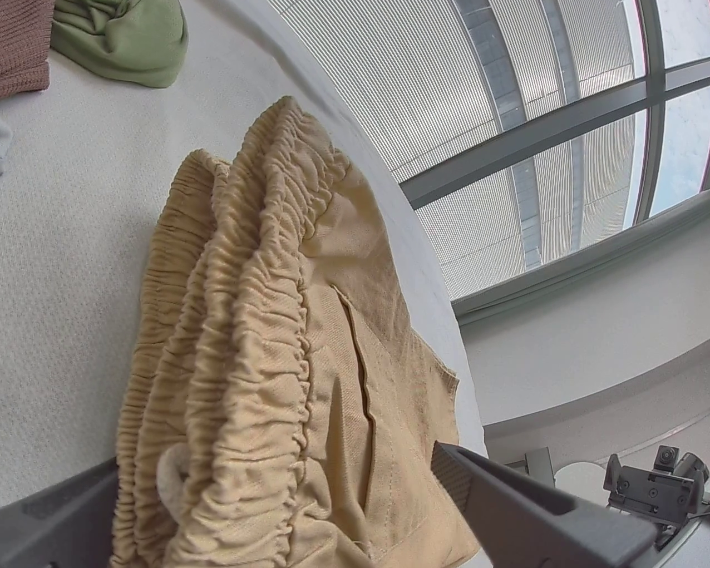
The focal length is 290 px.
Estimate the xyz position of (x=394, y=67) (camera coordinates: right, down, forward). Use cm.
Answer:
(19.0, -84.7, 100.3)

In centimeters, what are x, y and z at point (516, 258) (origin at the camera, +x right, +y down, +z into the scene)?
(108.2, -17.6, 186.3)

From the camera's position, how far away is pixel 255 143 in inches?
2.93

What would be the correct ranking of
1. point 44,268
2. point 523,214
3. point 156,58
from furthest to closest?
point 523,214 → point 156,58 → point 44,268

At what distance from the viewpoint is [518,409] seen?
171.8cm

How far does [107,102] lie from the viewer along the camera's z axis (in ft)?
0.292

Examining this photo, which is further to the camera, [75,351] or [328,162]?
[328,162]

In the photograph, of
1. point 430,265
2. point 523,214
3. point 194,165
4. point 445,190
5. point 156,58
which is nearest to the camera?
point 194,165

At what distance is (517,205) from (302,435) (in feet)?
6.001

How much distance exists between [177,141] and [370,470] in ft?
0.577

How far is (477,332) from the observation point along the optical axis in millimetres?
2082

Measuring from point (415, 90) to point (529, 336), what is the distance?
168.3cm

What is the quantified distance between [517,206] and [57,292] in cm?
187.0

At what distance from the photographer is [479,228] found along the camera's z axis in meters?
1.654

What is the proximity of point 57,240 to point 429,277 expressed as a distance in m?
0.801

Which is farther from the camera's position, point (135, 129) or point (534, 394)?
point (534, 394)

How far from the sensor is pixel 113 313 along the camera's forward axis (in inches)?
2.73

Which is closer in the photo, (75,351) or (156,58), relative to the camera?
(75,351)

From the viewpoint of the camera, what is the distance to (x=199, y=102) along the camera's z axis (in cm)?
15.2

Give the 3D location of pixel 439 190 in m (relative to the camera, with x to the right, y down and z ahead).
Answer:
(0.425, -0.458, 1.405)

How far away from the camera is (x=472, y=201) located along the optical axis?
1515 millimetres

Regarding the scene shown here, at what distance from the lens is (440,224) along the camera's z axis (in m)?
1.605

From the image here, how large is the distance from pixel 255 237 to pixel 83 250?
0.061 metres
